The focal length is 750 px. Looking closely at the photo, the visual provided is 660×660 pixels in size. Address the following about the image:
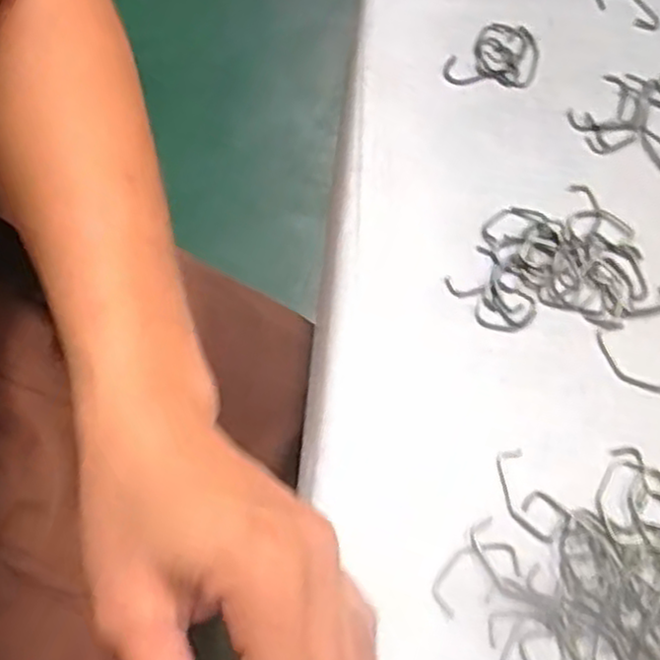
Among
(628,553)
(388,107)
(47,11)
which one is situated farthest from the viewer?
(388,107)

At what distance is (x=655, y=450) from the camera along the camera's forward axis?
329 mm

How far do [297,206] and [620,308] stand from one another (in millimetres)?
995

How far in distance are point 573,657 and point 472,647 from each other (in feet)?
0.132

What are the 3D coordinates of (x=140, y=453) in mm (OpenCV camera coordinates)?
(-57, 37, 227)

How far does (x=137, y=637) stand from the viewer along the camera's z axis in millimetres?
203

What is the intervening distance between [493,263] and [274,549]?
0.203m

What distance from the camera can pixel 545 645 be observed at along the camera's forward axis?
303 mm

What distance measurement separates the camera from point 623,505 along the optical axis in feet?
1.056

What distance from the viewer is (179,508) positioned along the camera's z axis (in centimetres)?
21.2

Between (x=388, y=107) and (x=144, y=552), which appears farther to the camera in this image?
(x=388, y=107)

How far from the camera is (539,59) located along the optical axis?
397mm

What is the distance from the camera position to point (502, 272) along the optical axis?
0.357 meters

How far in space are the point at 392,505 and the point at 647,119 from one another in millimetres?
238

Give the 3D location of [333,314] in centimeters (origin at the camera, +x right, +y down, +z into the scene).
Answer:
(0.2, -0.7, 35.2)

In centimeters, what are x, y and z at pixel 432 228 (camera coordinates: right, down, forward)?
(5.0, -5.0, 36.5)

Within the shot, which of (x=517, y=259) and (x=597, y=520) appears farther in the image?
(x=517, y=259)

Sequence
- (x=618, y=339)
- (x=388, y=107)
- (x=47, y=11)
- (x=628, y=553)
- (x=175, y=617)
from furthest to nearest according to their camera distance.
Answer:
1. (x=388, y=107)
2. (x=618, y=339)
3. (x=628, y=553)
4. (x=47, y=11)
5. (x=175, y=617)

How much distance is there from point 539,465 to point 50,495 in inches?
9.82

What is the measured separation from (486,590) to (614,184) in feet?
0.673

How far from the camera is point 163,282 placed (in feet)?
0.896

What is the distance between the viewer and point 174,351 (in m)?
0.258

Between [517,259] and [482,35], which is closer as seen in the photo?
[517,259]
